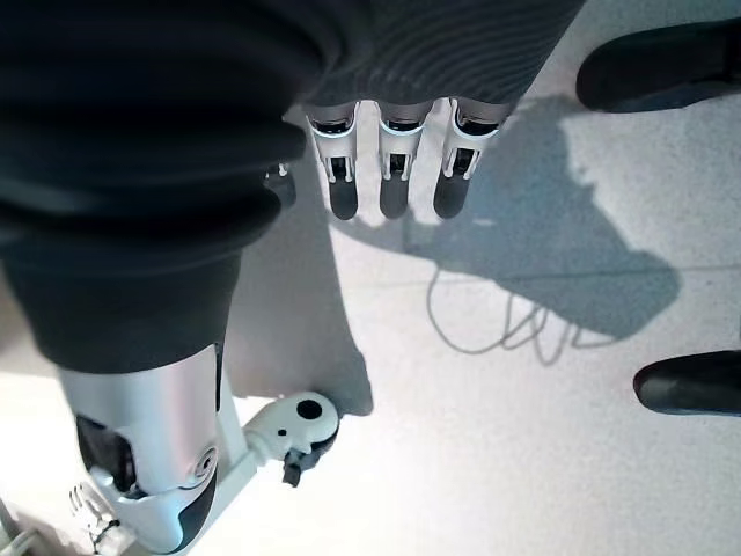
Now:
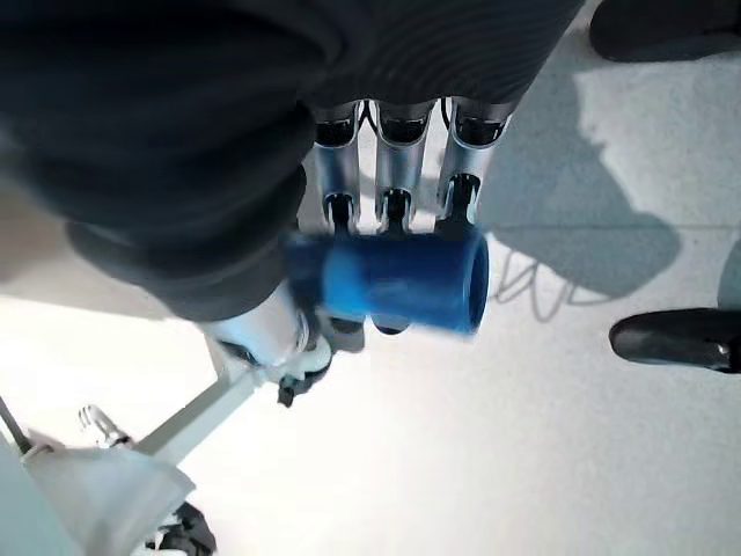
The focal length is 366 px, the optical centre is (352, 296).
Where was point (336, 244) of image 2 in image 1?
moved
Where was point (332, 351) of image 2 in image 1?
[339, 416]
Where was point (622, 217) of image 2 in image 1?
[629, 262]
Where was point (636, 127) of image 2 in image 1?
[632, 174]
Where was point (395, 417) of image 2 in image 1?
[410, 484]
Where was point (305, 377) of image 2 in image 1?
[311, 449]
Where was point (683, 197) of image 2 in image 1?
[690, 239]
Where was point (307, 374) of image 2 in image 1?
[314, 446]
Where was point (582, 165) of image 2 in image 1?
[583, 213]
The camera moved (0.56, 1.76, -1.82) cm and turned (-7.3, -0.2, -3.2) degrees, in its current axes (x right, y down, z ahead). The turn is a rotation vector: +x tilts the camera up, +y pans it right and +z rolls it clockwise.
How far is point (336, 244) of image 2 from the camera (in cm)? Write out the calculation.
In image 1: it moved, so can't triangulate
Depth by eye ≈ 15.2 cm
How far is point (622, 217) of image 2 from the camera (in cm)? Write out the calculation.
In image 1: (629, 262)
Lens distortion: small
Without the rotation = (629, 262) rotated by (7.3, 0.2, 3.2) degrees = (639, 230)
Shift in x = 639 - 622 = 17 px
Pixels from centre = 639 - 352 = 287 px
Depth = (focal length · move right - pixels from centre · move ahead) / shift = (366 · 0.56 - 287 · (-1.82)) / 17 = (204.96 - (-522.34)) / 17 = 727.3 / 17 = 42.8 cm
